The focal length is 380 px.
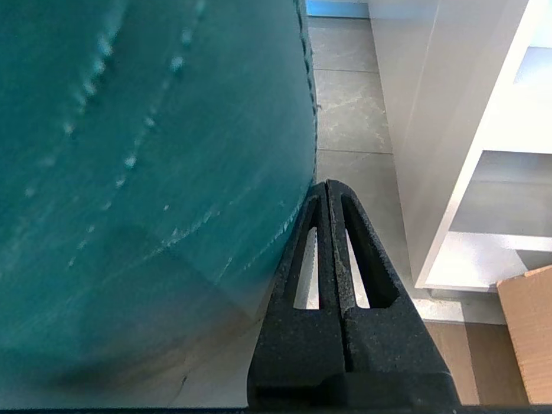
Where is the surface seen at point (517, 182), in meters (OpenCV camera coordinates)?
(0.653, -0.067, 0.984)

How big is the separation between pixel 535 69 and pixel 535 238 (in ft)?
1.273

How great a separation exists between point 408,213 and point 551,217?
0.352 meters

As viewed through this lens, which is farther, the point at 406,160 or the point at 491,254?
the point at 406,160

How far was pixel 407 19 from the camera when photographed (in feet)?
3.681

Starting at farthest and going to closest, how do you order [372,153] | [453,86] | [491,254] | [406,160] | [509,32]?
[372,153] → [406,160] → [491,254] → [453,86] → [509,32]

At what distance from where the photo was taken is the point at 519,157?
3.123ft

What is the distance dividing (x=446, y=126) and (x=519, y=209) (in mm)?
414

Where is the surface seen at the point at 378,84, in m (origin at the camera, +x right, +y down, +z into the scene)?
(0.449, -0.535, 1.630)

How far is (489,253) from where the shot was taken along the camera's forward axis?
81.1 cm

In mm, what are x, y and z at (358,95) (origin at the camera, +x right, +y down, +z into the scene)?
(348, -462, 1562)

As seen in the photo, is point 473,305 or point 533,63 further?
point 473,305

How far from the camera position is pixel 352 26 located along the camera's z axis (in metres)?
2.107

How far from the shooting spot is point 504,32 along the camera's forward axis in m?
0.457

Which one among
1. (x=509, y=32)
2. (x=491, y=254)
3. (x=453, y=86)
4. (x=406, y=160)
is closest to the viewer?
(x=509, y=32)

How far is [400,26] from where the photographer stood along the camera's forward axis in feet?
4.110

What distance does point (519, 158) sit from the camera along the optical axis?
0.953 metres

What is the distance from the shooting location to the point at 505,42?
1.493 feet

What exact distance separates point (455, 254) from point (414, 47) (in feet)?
1.845

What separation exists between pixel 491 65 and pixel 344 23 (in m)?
1.856

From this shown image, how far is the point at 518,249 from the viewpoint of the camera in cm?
81.7

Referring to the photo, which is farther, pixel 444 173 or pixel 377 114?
pixel 377 114

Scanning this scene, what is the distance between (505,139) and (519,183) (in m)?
0.564
